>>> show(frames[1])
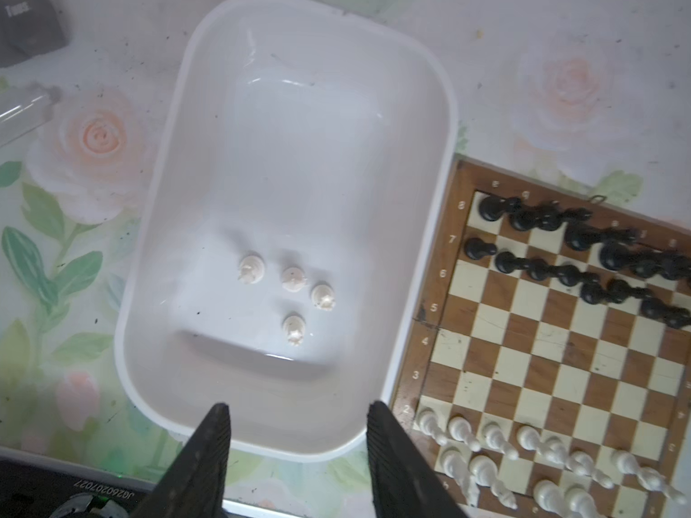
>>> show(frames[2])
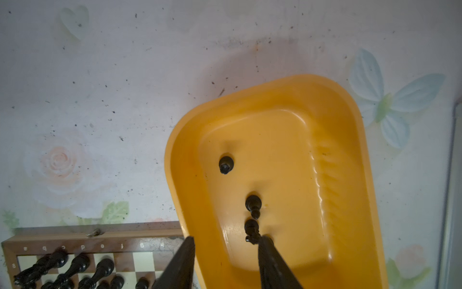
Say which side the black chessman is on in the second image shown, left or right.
left
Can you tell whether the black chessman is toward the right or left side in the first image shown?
right
